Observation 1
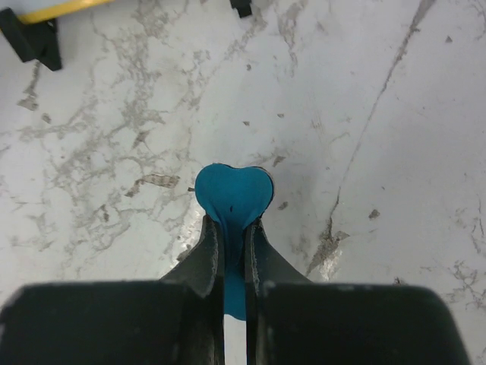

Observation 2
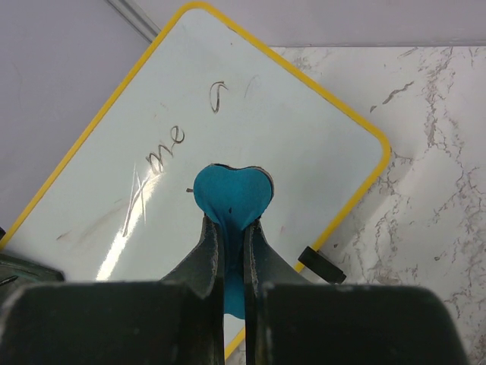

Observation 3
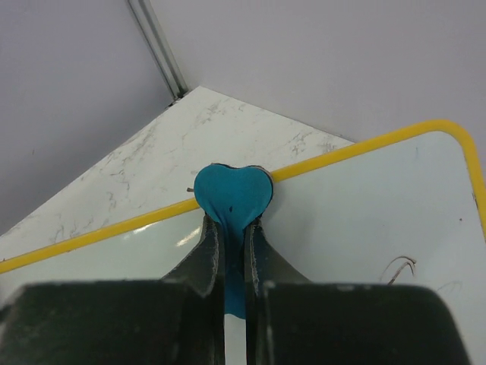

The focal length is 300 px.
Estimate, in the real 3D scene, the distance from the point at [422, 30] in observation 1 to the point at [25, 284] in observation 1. Around 13.0 inches, point to point.
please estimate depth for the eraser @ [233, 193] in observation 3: Estimated at 5.1 inches.
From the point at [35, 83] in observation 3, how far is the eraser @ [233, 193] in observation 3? I get 19.2 inches.
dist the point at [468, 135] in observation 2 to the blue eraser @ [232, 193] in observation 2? The distance is about 8.0 inches.
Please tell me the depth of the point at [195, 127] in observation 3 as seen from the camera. Roughly 19.8 inches.
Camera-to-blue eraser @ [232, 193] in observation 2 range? Somewhere near 5.1 inches.
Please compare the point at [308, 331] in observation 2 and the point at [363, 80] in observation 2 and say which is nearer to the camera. That's the point at [308, 331] in observation 2.
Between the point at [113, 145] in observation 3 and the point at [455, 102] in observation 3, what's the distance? roughly 22.0 inches
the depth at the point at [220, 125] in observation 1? Around 8.0 inches.
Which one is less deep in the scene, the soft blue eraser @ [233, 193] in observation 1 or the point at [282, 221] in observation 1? The soft blue eraser @ [233, 193] in observation 1 is closest.
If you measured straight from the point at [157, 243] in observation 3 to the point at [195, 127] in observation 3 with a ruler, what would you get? Around 14.5 inches.
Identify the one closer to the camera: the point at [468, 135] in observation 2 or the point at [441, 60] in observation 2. Looks like the point at [468, 135] in observation 2.
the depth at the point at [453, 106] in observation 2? I'd say 9.4 inches.
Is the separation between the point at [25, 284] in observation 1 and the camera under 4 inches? no
